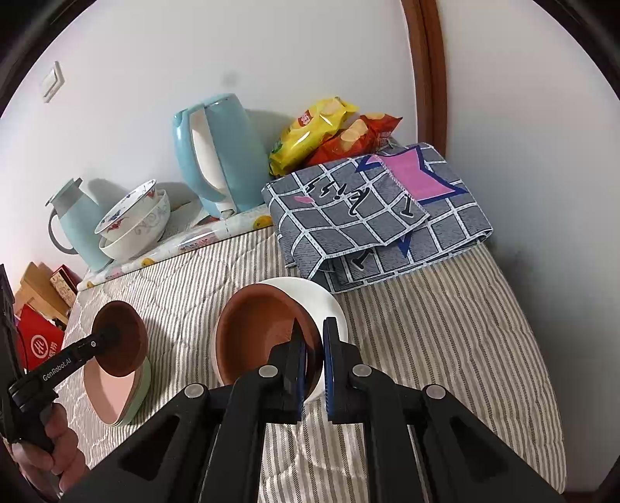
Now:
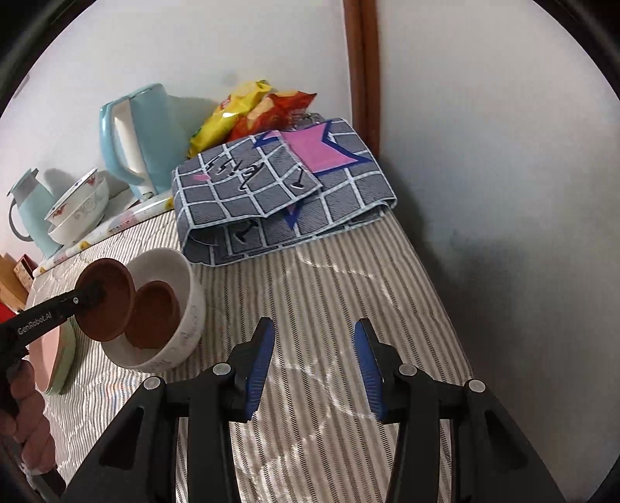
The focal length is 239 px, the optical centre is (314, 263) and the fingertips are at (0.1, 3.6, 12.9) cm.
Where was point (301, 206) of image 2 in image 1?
[411, 234]
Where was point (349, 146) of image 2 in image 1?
[443, 175]
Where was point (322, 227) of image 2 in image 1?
[432, 255]
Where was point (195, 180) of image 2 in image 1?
[299, 202]
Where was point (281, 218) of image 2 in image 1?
[395, 245]
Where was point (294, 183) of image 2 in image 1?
[403, 211]
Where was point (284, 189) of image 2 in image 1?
[395, 216]
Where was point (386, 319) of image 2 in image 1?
[493, 337]
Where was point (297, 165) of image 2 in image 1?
[403, 193]
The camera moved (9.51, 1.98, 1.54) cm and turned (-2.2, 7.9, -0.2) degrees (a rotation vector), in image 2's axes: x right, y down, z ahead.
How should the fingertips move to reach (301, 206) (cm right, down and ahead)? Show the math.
Match in image 1: (411, 234)
Lens distortion: too large to triangulate
Depth ≈ 27.1 cm
Right of the camera ≈ -1.6 cm
Down from the camera ≈ -6.6 cm
Offset = (right, down, depth) − fingertips = (-1.6, -6.6, 27.1) − (0.1, 3.6, 12.9) = (-1.7, -10.2, 14.2) cm
Between the fingers? no
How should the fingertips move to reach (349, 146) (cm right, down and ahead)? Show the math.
Match in image 1: (443, 175)
Lens distortion: too large to triangulate
Depth ≈ 27.7 cm
Right of the camera ≈ 4.4 cm
Down from the camera ≈ -15.0 cm
Offset = (right, down, depth) − fingertips = (4.4, -15.0, 27.7) − (0.1, 3.6, 12.9) = (4.3, -18.6, 14.8) cm
Between the fingers? no
